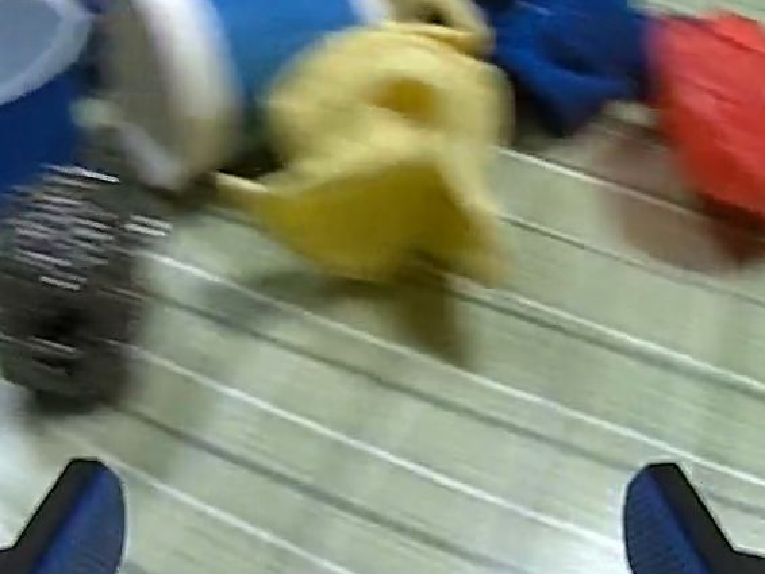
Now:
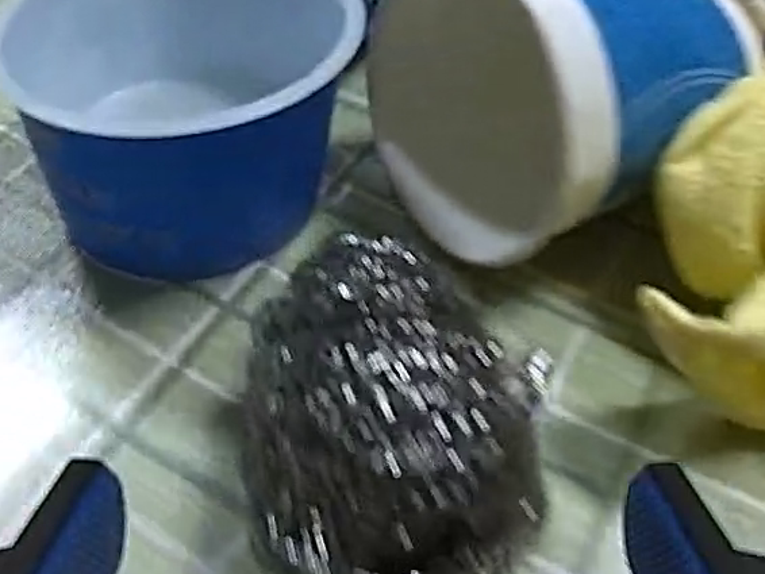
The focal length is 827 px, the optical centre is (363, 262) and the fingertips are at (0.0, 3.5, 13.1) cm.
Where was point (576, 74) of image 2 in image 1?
[192, 47]
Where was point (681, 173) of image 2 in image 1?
[270, 101]
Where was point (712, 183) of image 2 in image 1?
[288, 103]
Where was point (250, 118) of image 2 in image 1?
[1, 102]
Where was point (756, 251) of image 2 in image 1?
[313, 144]
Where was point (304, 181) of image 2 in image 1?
[51, 145]
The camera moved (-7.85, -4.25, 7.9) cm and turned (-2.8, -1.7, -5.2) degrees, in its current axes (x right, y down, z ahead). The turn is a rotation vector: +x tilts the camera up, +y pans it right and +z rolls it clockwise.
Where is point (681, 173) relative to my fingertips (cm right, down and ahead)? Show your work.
In image 1: (270, 101)
Lens distortion: significant, but it mostly cancels in the depth
Corrected for the turn = (270, 101) rotated by (2.8, 1.7, 5.2) degrees = (311, 52)
Shift in x = 311 - 681 = -370 px
Pixels from centre = 311 - 363 = -52 px
Depth = (focal length × move right - pixels from centre × move ahead) / shift = (827 × (-7.85) - (-52) × 7.9) / (-370) = (-6491.95 - (-410.8)) / (-370) = -6081.15 / (-370) = 16.4 cm
Right of the camera ≈ 6.7 cm
Down from the camera ≈ -1.9 cm
Offset = (right, down, depth) - fingertips = (6.7, -1.9, 16.4) - (0.0, 3.5, 13.1) = (6.7, -5.4, 3.3) cm
If I closed now, would that point be between the fingertips? no
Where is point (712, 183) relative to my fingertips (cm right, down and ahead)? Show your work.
In image 1: (288, 103)
Lens distortion: significant, but it mostly cancels in the depth
Corrected for the turn = (288, 103) rotated by (2.8, 1.7, 5.2) degrees = (329, 56)
Shift in x = 329 - 712 = -383 px
Pixels from centre = 329 - 363 = -34 px
Depth = (focal length × move right - pixels from centre × move ahead) / shift = (827 × (-7.85) - (-34) × 7.9) / (-383) = (-6491.95 - (-268.6)) / (-383) = -6223.35 / (-383) = 16.2 cm
Right of the camera ≈ 7.3 cm
Down from the camera ≈ -1.7 cm
Offset = (right, down, depth) - fingertips = (7.3, -1.7, 16.2) - (0.0, 3.5, 13.1) = (7.3, -5.2, 3.1) cm
If I closed now, would that point be between the fingertips? no
